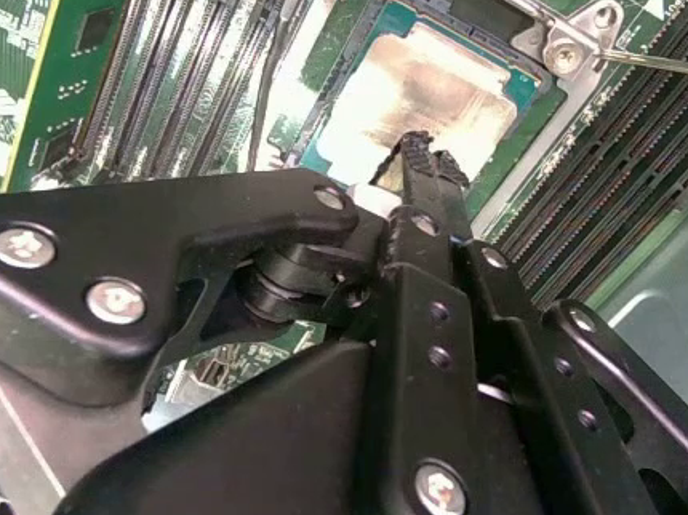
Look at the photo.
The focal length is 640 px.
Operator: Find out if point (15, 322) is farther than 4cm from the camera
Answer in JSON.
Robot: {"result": true}
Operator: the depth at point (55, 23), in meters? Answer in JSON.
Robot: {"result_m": 0.127}
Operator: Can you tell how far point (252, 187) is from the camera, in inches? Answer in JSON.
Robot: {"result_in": 4.1}
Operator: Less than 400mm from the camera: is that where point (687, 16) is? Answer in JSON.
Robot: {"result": true}
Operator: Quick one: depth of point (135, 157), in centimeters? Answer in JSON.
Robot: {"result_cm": 17.9}
